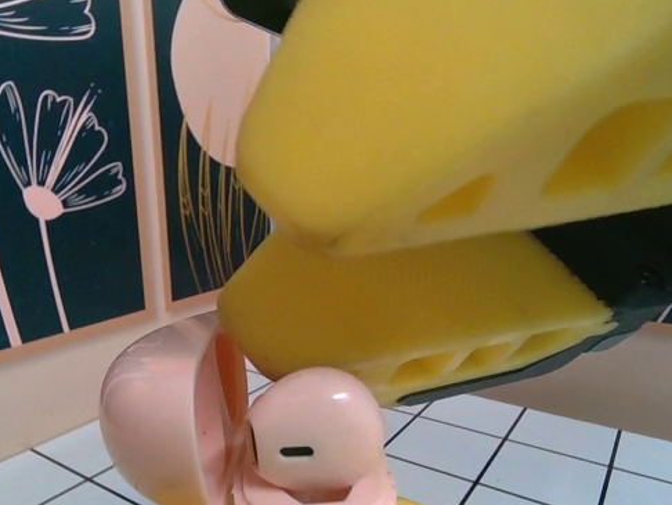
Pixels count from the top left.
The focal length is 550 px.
Would the centre of the photo get closer to the round lid if the round lid were nudged slightly leftward?
Answer: no
Sweeping your gaze from the left side of the picture, which of the round lid or the wireless bluetooth earbuds located at (x=306, y=429) would you notice later?
Answer: the wireless bluetooth earbuds
